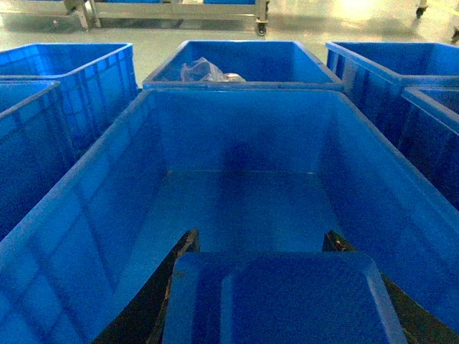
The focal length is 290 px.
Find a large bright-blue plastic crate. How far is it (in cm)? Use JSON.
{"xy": [95, 72], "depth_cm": 64.8}
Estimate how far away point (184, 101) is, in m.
0.47
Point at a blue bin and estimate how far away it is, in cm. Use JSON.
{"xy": [287, 62], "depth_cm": 86.1}
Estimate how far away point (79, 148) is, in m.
0.59
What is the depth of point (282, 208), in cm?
45.5
